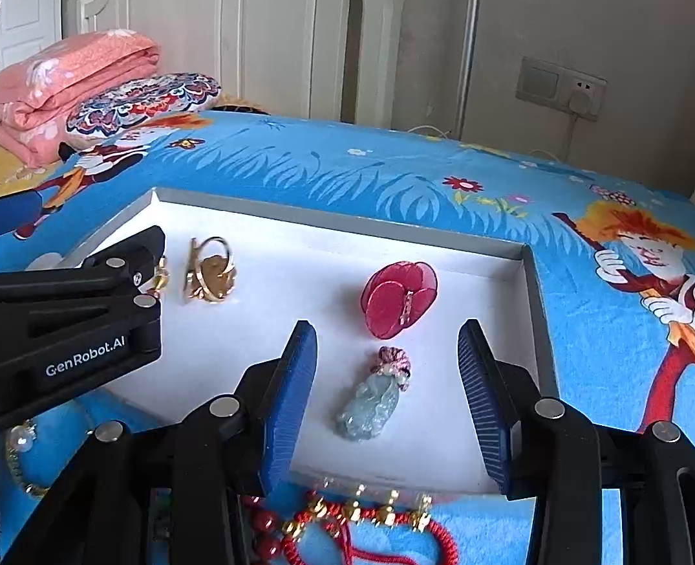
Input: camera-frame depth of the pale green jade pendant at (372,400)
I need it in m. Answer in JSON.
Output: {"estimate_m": 0.178}
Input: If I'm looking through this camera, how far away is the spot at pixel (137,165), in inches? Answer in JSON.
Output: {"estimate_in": 15.8}
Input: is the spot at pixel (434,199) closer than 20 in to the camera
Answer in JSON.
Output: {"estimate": true}
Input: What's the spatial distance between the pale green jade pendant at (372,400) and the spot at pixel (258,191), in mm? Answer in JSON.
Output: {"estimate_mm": 245}
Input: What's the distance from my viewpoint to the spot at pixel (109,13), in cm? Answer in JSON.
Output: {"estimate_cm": 109.9}
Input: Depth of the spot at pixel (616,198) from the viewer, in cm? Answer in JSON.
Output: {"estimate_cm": 38.9}
